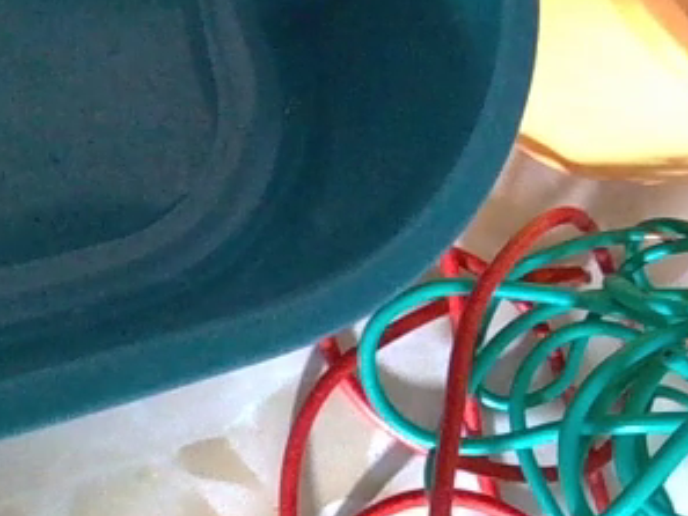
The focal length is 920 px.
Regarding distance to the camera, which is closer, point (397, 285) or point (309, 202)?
point (397, 285)

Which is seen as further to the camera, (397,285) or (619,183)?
(619,183)

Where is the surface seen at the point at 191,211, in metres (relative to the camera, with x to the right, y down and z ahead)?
(-0.027, -0.008, 0.158)

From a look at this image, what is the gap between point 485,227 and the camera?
0.609 feet

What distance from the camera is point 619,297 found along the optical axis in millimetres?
157

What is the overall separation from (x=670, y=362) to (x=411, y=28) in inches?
2.69

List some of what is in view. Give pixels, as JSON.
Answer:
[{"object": "green cable", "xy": [663, 394]}]

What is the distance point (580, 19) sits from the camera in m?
0.14

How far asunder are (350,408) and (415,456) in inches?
0.62

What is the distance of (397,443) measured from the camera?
171mm

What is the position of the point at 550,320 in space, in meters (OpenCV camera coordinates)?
(0.038, 0.012, 0.174)

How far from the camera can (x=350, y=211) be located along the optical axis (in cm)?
12.7

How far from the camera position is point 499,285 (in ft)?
0.52

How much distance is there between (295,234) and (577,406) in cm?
5.3

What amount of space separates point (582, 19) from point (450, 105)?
0.105 feet

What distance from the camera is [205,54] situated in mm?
164

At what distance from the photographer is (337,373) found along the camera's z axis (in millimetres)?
165
